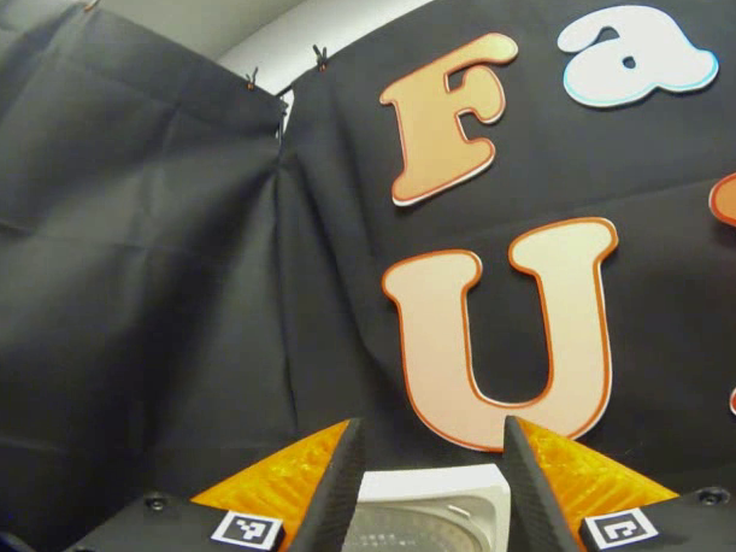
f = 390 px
From the camera's viewpoint, is the surface at (x=405, y=211) closer in than the surface at (x=302, y=193)?

Yes

Tell me which of the surface at (x=177, y=397) and the surface at (x=160, y=95) sits nearer to the lens.

surface at (x=177, y=397)

Estimate the distance from the camera to the surface at (x=411, y=480). In inches, please.

11.6

distance from camera to the surface at (x=643, y=311)? In inches, please.

13.6

What's the distance from my viewpoint to the surface at (x=359, y=192)? In inches, please.

29.3

From the surface at (x=411, y=480), how far is the surface at (x=177, y=397)? In inches, please.

18.6

For the log: distance between the surface at (x=359, y=192) and the surface at (x=405, y=211)? In inches, please.

6.1

